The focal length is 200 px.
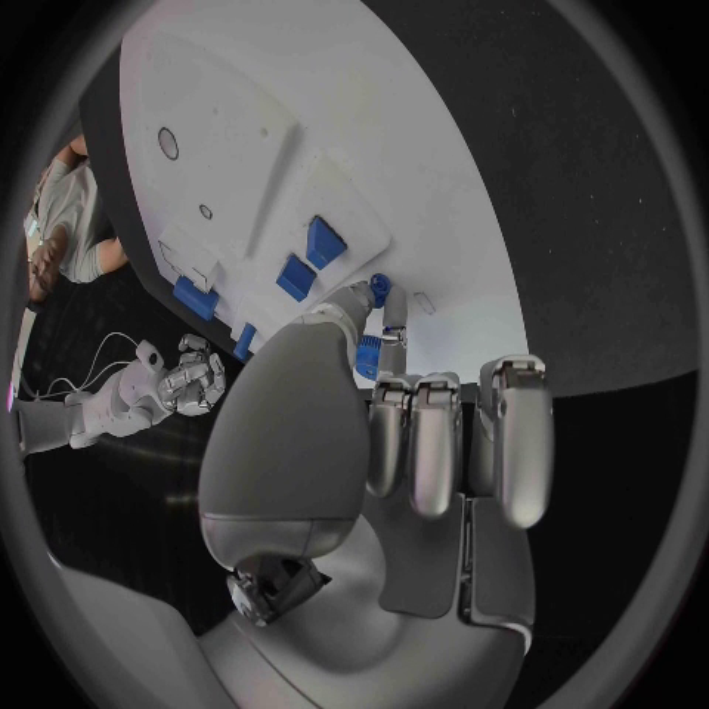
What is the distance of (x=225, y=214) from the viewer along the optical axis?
0.359ft

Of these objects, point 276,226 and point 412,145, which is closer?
point 412,145

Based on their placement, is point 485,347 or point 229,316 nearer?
point 485,347

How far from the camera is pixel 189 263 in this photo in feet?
0.50

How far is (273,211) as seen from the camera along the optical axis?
0.11m

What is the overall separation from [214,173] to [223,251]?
0.09 metres

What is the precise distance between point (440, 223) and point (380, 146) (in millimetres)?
42

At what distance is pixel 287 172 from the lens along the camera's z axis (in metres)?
0.09

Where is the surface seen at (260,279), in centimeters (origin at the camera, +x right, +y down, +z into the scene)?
(-8.7, -5.6, 16.3)

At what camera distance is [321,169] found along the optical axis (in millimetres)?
77

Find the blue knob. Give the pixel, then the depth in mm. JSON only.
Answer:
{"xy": [367, 356], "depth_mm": 195}

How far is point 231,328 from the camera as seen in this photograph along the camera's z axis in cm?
34.0

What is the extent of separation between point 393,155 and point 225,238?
0.444ft

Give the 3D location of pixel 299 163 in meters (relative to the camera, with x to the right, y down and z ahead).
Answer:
(-0.030, -0.080, 0.082)

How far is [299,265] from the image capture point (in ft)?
0.42

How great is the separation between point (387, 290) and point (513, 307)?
87 mm

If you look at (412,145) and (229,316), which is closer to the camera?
(412,145)

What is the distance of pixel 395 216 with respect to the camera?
9.3 cm
